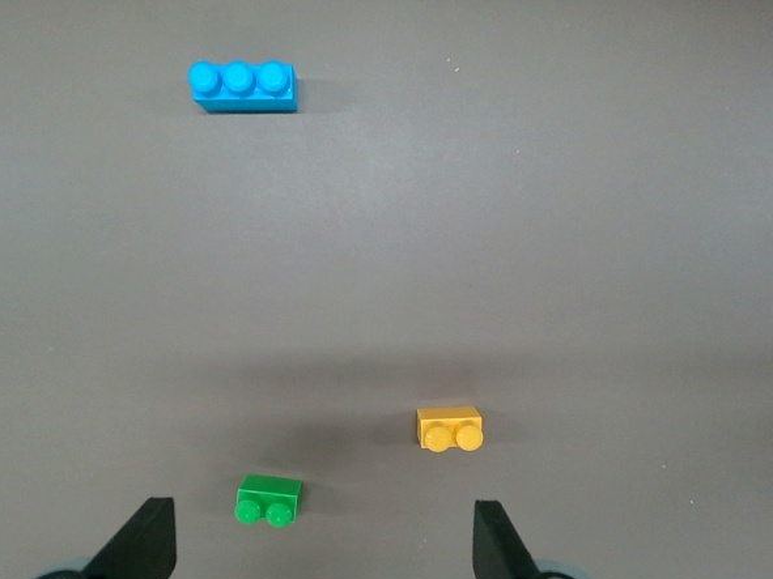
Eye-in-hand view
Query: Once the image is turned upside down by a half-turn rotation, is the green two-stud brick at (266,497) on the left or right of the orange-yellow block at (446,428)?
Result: right
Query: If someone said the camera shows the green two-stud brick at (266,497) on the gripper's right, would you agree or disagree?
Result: disagree
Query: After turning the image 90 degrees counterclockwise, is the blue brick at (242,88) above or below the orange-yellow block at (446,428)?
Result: below
